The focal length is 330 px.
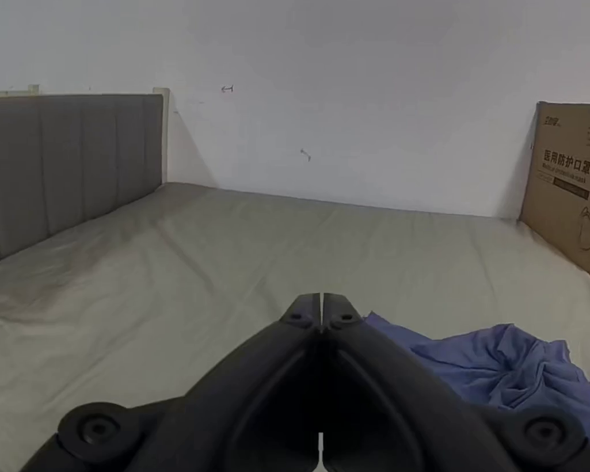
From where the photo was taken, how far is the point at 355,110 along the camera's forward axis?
3.665 ft

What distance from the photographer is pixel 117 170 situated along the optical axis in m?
0.96

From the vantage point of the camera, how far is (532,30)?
868mm

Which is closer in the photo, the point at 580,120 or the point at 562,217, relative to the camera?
the point at 580,120

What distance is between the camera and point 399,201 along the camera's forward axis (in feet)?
4.02

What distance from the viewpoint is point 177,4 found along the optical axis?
3.410ft

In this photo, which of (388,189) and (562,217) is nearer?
(562,217)

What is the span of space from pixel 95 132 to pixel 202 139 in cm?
48.9

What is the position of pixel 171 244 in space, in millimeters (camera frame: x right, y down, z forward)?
(-304, 32, 785)

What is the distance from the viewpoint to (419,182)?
3.890 feet

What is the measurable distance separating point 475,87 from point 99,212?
4.530 feet

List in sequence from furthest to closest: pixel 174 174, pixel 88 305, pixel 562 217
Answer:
pixel 174 174, pixel 562 217, pixel 88 305

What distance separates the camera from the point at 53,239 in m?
0.70

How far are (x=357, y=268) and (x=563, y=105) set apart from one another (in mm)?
945

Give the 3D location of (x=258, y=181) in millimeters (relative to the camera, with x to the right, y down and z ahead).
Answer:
(-147, -214, 1277)

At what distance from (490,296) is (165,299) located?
26.11 inches

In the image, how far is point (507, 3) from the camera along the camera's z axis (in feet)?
2.77

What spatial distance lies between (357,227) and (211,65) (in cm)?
82.4

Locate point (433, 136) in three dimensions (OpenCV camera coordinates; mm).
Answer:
(522, -358, 1109)

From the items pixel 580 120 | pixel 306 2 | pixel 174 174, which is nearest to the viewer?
pixel 580 120

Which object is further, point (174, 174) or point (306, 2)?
point (174, 174)

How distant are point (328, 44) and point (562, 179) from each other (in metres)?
0.98

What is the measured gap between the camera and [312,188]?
1256 mm
